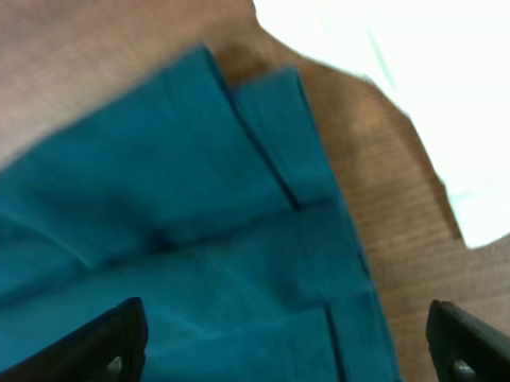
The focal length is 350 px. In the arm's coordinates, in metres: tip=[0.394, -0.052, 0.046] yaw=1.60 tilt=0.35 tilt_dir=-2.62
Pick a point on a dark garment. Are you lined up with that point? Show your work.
Dark garment: pixel (171, 206)
Where the gripper would land: (314, 260)
Gap right in the picture ≈ -0.064 m
Gap up in the picture ≈ 0.020 m
Picture right, in the arm's axes = (cos(yaw), sin(yaw)) = (cos(1.60), sin(1.60)) = (-0.029, 1.000)
Picture up, in the arm's axes = (-sin(yaw), cos(yaw)) = (-1.000, -0.029)
Move = gap right × picture right + gap up × picture up = -0.064 × (-0.029, 1.000) + 0.020 × (-1.000, -0.029) = (-0.018, -0.065) m
Target = tip + move = (0.394, -0.052) + (-0.018, -0.065) = (0.376, -0.117) m
Length of the move = √((-0.018)² + (-0.065)²) = 0.067 m
Lined up (within 0.02 m)? 0.067 ≥ 0.02, so no
